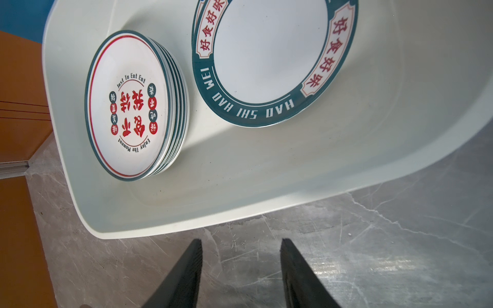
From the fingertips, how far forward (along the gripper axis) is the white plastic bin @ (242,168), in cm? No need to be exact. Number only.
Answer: 14
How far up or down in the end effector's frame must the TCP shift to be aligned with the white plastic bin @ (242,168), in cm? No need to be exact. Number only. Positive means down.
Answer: 4
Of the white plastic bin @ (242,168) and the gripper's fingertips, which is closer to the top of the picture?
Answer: the white plastic bin @ (242,168)
